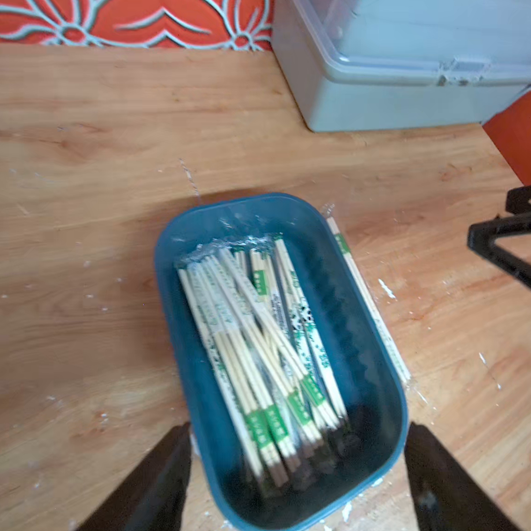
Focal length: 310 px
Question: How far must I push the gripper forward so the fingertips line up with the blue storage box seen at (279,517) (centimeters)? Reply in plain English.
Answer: Depth-wise, along the approach, the blue storage box lies in front of the fingers by 5.8 centimetres.

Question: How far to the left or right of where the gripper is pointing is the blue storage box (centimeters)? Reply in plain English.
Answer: Centering the tool tip on the blue storage box calls for a sideways translation of 1.0 centimetres to the left.

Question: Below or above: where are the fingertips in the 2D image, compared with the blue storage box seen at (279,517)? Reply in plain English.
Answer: In the 2D image, the fingertips are above the blue storage box seen at (279,517).

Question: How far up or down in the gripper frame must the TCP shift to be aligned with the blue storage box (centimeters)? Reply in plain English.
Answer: The gripper's vertical error to the blue storage box, expressed in its own frame, is 16.0 centimetres down.

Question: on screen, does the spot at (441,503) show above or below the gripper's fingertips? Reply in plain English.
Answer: The spot at (441,503) appears below the gripper's fingertips in the photo.

